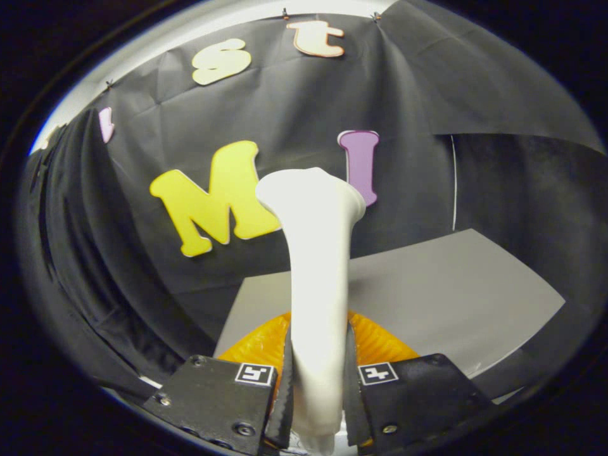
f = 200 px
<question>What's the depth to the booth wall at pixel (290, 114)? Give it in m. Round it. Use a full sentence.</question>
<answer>The range from the camera to the booth wall at pixel (290, 114) is 0.51 m.</answer>
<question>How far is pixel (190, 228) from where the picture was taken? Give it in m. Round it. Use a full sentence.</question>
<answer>The picture puts pixel (190, 228) at a depth of 0.57 m.</answer>
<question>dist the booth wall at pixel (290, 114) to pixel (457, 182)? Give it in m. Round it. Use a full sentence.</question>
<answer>Taking depth into account, the booth wall at pixel (290, 114) and pixel (457, 182) are 0.62 m apart.</answer>
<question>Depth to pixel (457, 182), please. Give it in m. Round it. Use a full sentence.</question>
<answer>From where the picture was taken, pixel (457, 182) is about 0.55 m away.</answer>
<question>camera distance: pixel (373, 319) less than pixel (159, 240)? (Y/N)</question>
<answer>Y.</answer>
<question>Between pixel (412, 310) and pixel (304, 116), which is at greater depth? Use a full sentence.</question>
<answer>Out of pixel (412, 310) and pixel (304, 116), the one further from the camera is pixel (304, 116).</answer>
